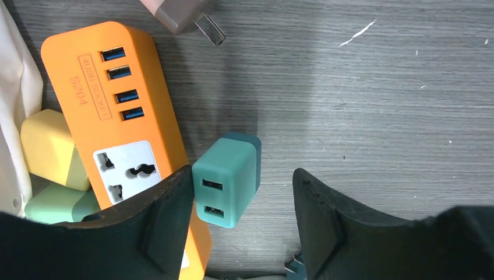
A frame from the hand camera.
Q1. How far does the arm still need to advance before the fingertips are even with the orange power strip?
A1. 3.0 centimeters

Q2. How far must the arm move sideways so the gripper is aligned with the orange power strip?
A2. Left: 7.1 centimeters

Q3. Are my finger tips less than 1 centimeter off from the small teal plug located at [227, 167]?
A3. No

